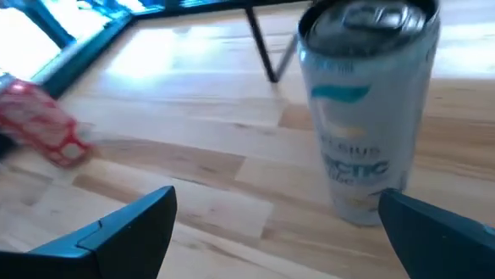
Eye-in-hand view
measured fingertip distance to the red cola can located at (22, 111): 36.5 cm.
